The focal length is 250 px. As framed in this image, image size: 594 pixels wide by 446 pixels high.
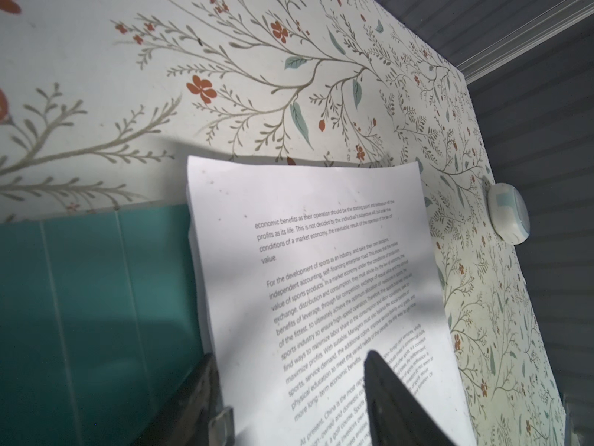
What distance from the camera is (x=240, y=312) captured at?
0.114 m

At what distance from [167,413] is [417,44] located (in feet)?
1.658

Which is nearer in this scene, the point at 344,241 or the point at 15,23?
the point at 15,23

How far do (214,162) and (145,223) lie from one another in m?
0.041

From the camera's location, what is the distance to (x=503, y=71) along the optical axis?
23.04 inches

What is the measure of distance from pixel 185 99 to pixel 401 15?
17.85 inches

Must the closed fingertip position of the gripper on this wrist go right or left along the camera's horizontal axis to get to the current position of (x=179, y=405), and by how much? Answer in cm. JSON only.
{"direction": "left", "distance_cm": 2.9}

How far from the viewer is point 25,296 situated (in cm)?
7.4

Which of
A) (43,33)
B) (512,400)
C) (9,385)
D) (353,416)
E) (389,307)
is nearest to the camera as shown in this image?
(9,385)

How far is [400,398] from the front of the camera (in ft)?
0.233

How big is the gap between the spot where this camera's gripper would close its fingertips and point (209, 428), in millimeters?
32

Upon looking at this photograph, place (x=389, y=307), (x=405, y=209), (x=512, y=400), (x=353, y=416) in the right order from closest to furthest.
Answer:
(x=353, y=416) → (x=389, y=307) → (x=405, y=209) → (x=512, y=400)

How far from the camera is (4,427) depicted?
0.067 m

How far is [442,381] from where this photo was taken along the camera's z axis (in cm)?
22.5

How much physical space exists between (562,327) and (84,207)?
841 mm

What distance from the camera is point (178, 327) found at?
100 mm

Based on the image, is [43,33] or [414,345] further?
[414,345]

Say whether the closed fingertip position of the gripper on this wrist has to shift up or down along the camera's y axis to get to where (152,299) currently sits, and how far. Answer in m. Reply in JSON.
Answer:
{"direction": "up", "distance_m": 0.023}

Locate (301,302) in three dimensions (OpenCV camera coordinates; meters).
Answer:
(0.002, 0.041, 0.139)

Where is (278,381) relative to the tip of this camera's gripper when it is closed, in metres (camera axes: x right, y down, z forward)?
(-0.006, 0.021, 0.026)

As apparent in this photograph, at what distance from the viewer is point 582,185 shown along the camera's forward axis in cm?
51.8

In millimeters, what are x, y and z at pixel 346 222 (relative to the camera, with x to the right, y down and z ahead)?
(35, 0, 178)

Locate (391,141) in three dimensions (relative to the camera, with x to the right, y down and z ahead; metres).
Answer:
(0.098, -0.080, 0.265)

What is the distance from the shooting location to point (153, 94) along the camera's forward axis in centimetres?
11.3

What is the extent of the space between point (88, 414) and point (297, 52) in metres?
0.222

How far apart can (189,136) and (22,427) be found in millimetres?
110

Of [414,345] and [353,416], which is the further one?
[414,345]
